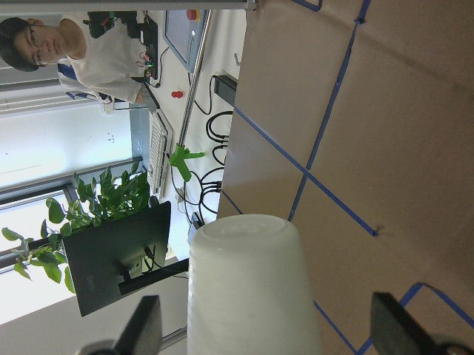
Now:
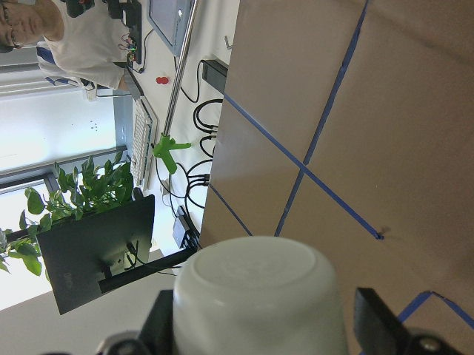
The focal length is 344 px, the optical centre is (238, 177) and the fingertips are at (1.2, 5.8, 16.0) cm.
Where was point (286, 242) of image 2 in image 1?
[269, 217]
